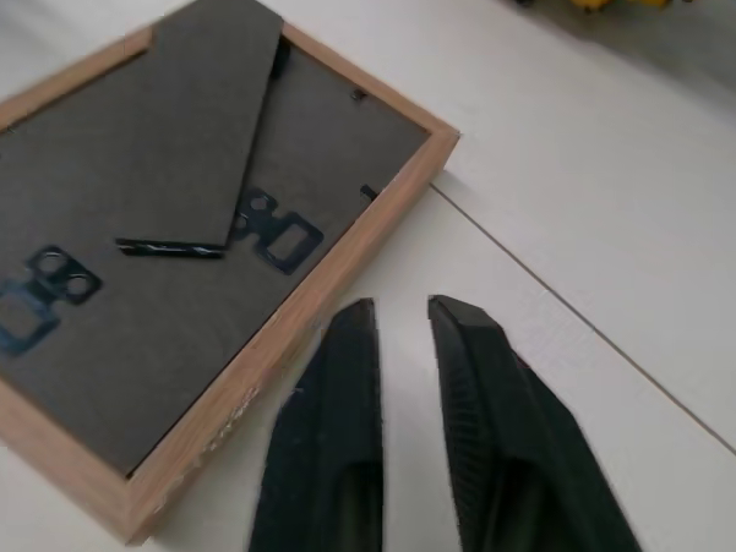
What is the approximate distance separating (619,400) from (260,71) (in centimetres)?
17.3

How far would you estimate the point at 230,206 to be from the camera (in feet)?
0.463

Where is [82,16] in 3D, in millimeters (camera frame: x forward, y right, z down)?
(203, -124, -113)

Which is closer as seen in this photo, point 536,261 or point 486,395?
point 486,395

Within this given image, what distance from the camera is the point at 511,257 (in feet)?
0.627

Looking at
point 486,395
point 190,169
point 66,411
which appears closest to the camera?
point 486,395

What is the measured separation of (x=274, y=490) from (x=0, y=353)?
0.090 metres

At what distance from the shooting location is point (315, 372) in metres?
0.073

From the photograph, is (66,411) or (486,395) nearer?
(486,395)

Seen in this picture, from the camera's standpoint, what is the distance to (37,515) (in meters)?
0.118

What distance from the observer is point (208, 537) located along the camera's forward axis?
122mm

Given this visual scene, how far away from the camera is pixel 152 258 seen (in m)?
0.129

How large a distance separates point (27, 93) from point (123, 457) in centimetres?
11.7

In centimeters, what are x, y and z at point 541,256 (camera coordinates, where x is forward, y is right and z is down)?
(19.5, 7.0, -0.8)

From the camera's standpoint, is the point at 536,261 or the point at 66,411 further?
the point at 536,261

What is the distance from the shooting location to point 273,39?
18.2 centimetres

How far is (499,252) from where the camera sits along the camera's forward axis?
7.52 inches

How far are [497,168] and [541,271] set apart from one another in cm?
5.1

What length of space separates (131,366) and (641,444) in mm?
161

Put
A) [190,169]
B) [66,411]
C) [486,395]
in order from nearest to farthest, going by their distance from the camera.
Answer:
[486,395] → [66,411] → [190,169]

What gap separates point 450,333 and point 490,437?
2.4 cm

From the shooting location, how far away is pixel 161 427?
10.9 cm

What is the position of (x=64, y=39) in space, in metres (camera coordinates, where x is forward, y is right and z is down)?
(0.195, -0.127, -0.099)
